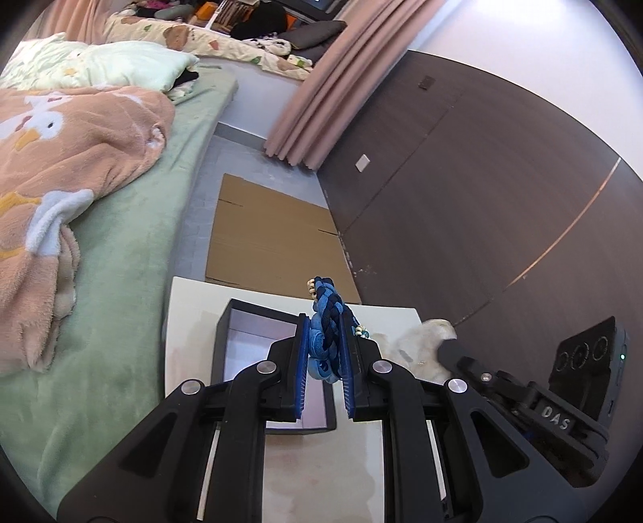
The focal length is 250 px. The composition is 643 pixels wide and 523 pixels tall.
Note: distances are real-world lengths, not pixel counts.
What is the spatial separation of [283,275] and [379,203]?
590 millimetres

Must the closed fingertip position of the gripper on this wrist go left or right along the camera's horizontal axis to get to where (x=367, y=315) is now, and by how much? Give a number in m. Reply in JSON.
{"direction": "right", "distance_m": 0.076}

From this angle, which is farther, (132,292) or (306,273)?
(306,273)

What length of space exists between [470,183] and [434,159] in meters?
0.233

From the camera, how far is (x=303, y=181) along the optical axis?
164.6cm

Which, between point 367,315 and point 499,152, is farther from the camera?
point 499,152

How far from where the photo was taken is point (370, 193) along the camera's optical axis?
125.6cm

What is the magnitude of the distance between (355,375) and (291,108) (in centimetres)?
155.6

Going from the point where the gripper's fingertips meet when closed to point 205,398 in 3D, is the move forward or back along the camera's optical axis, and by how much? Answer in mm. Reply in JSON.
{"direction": "back", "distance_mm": 67}

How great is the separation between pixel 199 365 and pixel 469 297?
79.3cm

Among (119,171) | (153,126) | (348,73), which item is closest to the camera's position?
(119,171)

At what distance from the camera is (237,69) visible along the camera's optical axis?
1.129 meters

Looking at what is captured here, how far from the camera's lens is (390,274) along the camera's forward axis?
3.390 ft

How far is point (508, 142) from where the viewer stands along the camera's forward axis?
2.097ft

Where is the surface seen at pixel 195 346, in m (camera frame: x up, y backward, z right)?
(-0.090, -0.218, -0.129)

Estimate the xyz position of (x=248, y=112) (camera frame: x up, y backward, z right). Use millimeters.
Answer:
(965, -1382, -485)

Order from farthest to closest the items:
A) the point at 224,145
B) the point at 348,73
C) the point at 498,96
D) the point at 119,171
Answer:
the point at 224,145 → the point at 348,73 → the point at 498,96 → the point at 119,171

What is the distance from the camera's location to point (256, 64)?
44.81 inches

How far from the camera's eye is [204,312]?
9.78 inches

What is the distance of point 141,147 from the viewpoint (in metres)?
0.313

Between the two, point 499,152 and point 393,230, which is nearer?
point 499,152

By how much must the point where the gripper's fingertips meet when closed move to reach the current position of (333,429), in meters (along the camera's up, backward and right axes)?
(-0.118, -0.052, 0.011)

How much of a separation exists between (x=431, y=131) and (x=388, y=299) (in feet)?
2.644

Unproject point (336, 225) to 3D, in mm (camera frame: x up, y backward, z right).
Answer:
(196, -1457, 88)

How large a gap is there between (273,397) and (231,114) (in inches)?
68.40

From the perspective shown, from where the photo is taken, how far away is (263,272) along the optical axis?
94.5 centimetres

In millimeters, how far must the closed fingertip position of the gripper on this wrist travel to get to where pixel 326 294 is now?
16
